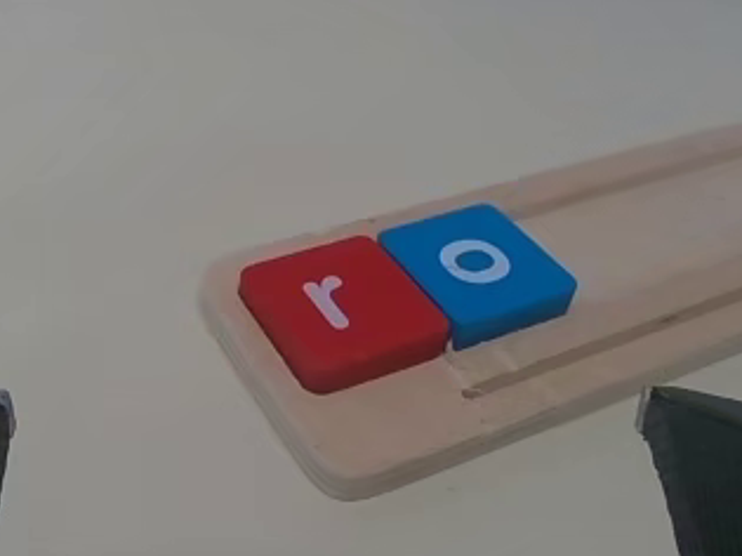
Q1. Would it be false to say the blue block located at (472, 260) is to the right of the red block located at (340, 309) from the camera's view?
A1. No.

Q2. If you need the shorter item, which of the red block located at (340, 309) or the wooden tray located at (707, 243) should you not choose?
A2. The wooden tray.

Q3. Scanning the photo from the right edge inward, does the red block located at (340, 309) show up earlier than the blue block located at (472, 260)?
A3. No.

